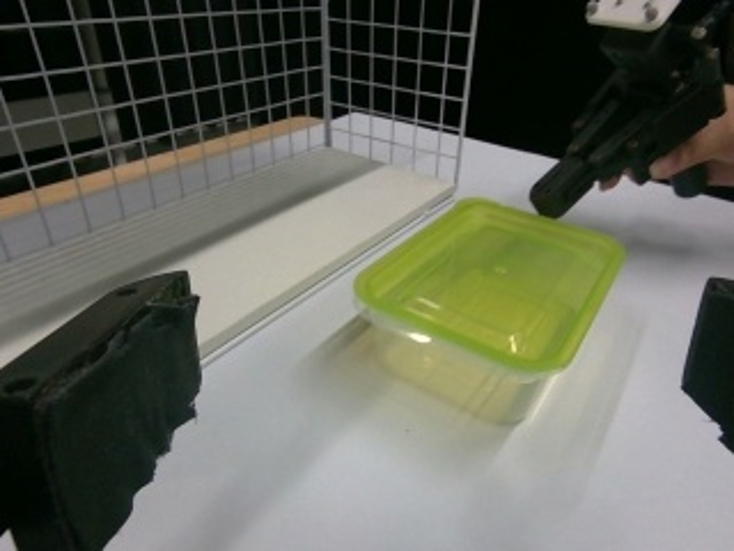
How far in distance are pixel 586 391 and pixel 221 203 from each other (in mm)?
301

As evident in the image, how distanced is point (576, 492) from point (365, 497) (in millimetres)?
90

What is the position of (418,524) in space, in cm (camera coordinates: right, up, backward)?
(2.1, -9.8, -19.4)

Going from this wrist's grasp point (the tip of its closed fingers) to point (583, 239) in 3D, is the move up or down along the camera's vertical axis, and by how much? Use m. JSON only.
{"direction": "up", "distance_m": 0.029}

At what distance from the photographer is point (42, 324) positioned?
0.270m

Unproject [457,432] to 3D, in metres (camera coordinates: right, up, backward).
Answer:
(0.043, -0.074, -0.233)

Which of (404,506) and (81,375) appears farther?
(404,506)

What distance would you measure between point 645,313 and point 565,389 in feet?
0.343

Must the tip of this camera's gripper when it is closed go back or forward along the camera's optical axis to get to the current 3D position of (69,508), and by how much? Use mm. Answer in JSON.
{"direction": "back", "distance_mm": 52}

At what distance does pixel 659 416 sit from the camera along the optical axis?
0.243 m

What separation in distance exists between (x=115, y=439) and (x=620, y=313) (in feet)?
1.047

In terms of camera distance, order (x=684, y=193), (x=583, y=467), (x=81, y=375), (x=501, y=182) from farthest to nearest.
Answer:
(x=501, y=182) > (x=684, y=193) > (x=583, y=467) > (x=81, y=375)

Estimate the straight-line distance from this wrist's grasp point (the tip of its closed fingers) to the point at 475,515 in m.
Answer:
0.128

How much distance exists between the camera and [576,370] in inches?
10.68

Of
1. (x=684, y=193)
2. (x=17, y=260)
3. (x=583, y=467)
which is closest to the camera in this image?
(x=583, y=467)

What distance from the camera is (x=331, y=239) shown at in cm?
36.2

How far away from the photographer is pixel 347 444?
227mm

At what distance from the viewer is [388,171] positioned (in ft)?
1.565

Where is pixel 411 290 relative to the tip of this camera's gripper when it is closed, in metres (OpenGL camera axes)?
(0.011, -0.003, -0.188)

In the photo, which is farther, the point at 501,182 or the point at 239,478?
the point at 501,182

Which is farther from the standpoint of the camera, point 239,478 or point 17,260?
point 17,260

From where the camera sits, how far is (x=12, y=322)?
271mm

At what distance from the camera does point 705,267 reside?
372mm

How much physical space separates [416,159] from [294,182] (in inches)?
5.87

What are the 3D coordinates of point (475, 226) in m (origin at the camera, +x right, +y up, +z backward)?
(0.076, 0.034, -0.340)

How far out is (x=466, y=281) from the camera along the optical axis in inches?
12.62

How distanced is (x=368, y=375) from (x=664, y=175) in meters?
0.245
